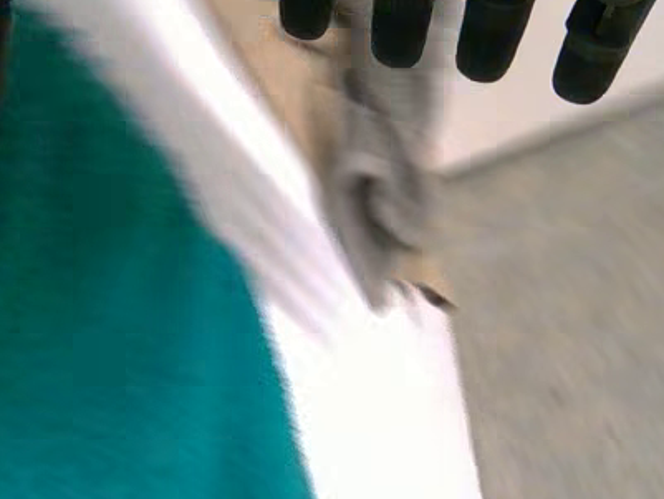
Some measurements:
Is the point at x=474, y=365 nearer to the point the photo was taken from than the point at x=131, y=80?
no
